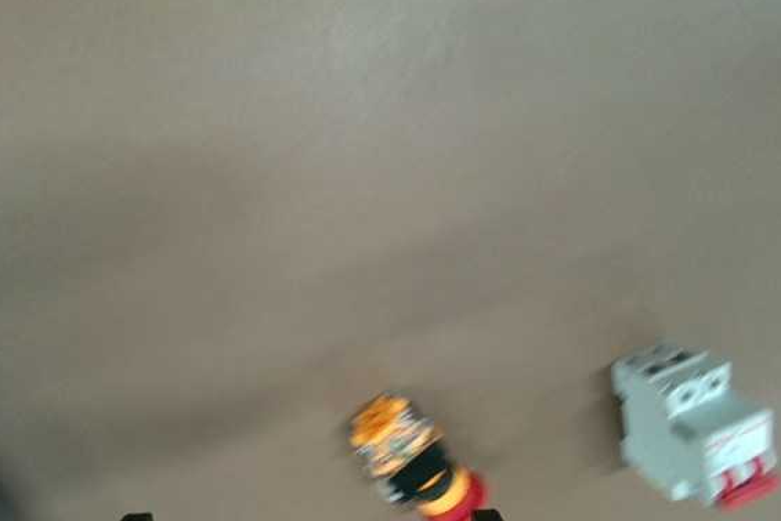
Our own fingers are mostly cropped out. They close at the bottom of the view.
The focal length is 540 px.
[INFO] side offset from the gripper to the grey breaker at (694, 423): right 187 millimetres
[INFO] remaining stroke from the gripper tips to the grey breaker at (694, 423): 103 millimetres
